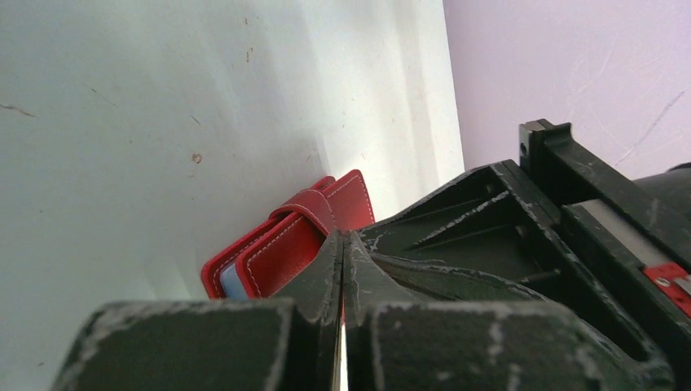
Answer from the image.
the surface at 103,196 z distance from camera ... 10.2 cm.
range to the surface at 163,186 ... 11.9 cm.
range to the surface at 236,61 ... 15.2 cm.
